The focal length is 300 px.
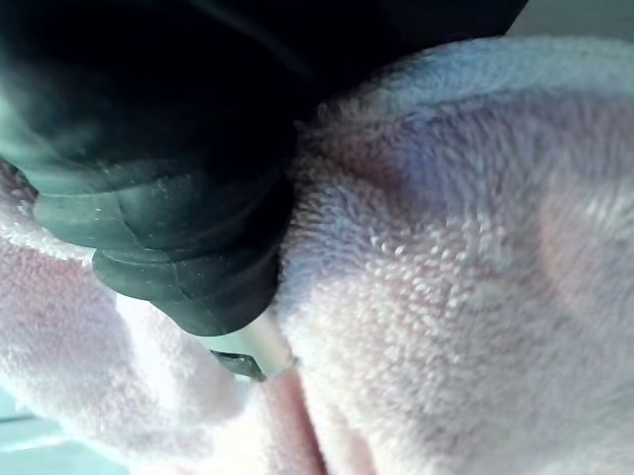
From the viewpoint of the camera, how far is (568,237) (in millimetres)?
72

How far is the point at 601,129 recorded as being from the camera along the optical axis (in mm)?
70

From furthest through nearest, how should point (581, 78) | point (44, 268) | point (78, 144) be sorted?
point (44, 268), point (581, 78), point (78, 144)

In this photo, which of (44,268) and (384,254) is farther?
(44,268)

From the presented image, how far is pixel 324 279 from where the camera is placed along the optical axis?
67 millimetres

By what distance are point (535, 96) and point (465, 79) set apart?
0.70 inches

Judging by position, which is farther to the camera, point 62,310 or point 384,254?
point 62,310

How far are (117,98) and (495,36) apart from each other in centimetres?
8.5

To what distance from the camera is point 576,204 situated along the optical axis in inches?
2.84

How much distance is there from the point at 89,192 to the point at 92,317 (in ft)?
0.19

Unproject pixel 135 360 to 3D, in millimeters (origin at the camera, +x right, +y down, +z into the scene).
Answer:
(-59, 38, 102)

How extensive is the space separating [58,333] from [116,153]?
7.7cm

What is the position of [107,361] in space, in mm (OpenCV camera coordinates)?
(-68, 38, 101)

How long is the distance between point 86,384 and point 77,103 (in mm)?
101

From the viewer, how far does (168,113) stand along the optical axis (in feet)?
0.16

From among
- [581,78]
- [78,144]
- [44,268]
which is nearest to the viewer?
[78,144]

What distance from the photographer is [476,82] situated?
0.07m

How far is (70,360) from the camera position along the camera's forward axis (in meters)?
0.10

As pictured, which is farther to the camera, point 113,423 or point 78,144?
point 113,423

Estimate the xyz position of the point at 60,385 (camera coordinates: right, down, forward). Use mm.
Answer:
(-82, 45, 99)

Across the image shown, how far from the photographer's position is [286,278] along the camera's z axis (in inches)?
2.82

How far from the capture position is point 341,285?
0.07 meters
